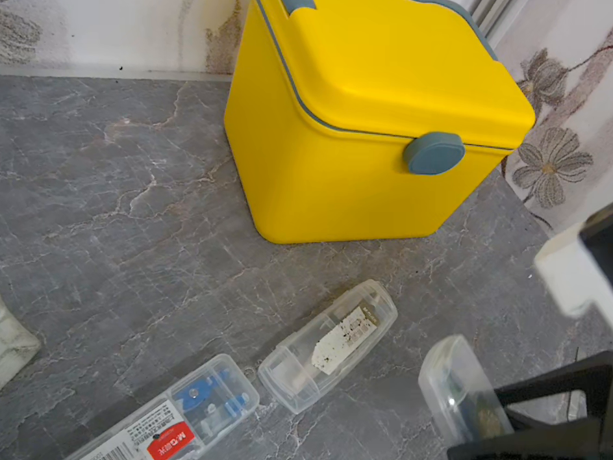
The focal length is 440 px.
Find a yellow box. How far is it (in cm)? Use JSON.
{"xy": [376, 112], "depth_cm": 26.9}
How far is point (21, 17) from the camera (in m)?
0.341
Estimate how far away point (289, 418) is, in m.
0.290
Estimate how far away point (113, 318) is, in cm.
27.3
